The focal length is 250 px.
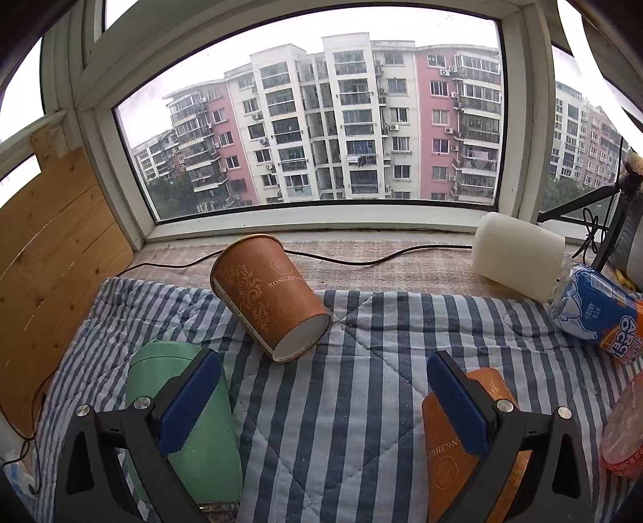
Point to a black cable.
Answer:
[362, 263]

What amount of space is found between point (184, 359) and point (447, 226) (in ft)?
1.034

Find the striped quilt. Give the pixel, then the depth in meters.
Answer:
[362,402], 0.153 meters

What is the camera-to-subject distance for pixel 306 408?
15.6cm

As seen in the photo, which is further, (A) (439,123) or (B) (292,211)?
(B) (292,211)

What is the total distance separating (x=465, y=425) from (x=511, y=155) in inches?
12.99

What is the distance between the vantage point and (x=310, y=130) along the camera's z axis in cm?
30.4

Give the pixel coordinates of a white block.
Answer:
[519,257]

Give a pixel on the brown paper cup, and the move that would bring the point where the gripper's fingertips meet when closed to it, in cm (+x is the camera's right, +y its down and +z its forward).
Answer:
(268, 297), offset (-3.8, -2.4, 3.8)

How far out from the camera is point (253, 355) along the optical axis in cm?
19.1

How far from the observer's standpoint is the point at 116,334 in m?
0.231

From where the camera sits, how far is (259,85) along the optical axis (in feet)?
0.852

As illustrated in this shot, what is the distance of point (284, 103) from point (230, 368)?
0.330 metres

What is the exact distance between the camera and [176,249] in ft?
1.243

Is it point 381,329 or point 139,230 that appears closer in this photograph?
point 381,329

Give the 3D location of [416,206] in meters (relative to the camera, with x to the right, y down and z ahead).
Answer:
(0.131, -0.100, 0.317)

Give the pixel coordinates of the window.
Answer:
(322, 120)

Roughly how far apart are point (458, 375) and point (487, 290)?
17.3 cm

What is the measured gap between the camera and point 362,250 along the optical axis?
11.51 inches

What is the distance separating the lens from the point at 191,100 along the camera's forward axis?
276mm

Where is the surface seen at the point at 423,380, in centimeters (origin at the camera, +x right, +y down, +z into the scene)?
(7.2, 7.3, 15.6)

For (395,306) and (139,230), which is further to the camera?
(139,230)
